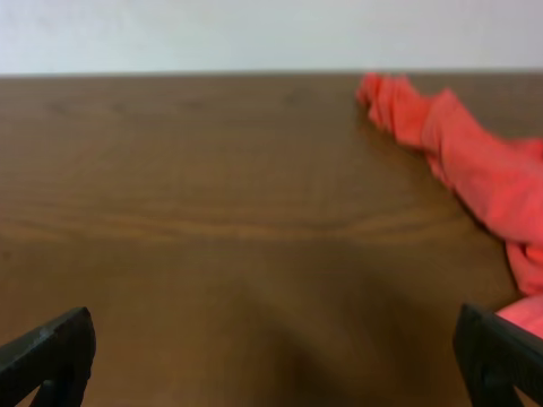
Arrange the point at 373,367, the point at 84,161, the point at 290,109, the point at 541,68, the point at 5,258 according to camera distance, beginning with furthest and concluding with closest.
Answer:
the point at 541,68, the point at 290,109, the point at 84,161, the point at 5,258, the point at 373,367

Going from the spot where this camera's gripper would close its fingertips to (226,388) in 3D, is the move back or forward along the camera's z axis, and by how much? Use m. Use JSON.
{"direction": "forward", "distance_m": 0.136}

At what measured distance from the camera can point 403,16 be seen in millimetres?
495

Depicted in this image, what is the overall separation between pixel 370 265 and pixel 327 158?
0.145 meters

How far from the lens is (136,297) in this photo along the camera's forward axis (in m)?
0.280

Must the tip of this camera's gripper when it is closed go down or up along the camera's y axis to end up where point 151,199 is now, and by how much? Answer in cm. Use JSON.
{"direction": "up", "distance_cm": 3.8}

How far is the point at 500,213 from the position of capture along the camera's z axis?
294mm

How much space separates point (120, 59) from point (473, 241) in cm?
53.6

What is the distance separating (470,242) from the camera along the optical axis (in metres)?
0.311

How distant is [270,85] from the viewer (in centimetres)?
53.2

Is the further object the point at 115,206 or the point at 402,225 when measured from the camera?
the point at 115,206

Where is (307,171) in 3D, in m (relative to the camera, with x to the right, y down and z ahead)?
(0.038, -0.034, 0.388)

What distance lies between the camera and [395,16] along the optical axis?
49.6 centimetres

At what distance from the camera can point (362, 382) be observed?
0.231m

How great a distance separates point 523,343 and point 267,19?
0.522 metres

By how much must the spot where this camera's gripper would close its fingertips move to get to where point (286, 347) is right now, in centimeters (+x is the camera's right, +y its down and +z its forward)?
(1.1, 6.3, 15.4)

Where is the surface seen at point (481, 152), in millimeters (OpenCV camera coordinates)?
(185, -45, 321)

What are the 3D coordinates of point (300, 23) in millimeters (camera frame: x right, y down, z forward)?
(40, -251, 508)

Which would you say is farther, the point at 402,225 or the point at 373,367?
the point at 402,225

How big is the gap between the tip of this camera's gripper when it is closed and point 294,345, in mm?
168

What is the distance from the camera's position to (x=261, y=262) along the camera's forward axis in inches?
11.88

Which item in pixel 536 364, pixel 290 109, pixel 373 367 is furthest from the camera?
pixel 290 109

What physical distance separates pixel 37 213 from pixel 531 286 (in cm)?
43.2

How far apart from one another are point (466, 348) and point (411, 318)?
18.8 cm

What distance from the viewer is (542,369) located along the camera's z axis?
6.5 cm

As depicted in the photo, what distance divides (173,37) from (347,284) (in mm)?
441
